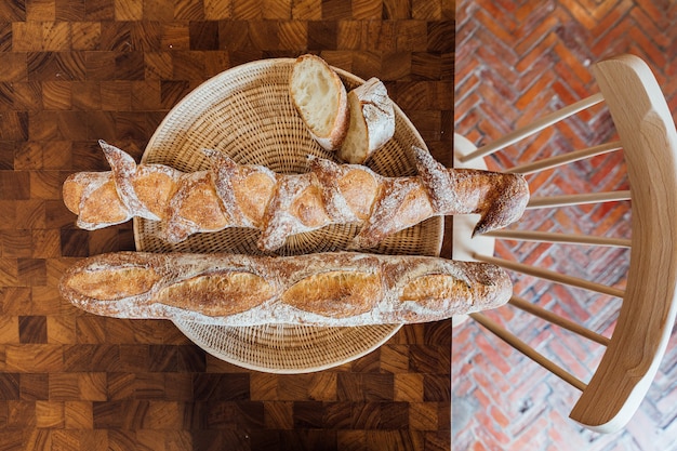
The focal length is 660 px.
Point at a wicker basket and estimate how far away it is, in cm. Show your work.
Location: (279, 147)
Opposite edges: (229, 69), (324, 368)
Apparent size = √((324 - 229)² + (368 - 69)²) = 314 px
True size ≈ 36.3 cm
Depth = focal length × true size / apparent size = 660 × 36.3 / 314 = 76.3 cm
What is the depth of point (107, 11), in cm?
81.2
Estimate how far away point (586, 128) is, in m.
1.00
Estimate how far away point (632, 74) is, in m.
0.53
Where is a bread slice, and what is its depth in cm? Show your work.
Location: (320, 101)
Opposite edges: (304, 55), (336, 148)
Apparent size = √((336 - 304)² + (148 - 55)²) = 98 px
True size ≈ 10.8 cm
Depth = focal length × true size / apparent size = 660 × 10.8 / 98 = 72.7 cm
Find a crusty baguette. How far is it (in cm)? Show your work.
Location: (290, 197)
Opposite edges: (63, 194), (527, 200)
Apparent size = √((527 - 63)² + (200 - 194)²) = 464 px
True size ≈ 49.9 cm
Depth = focal length × true size / apparent size = 660 × 49.9 / 464 = 71.0 cm
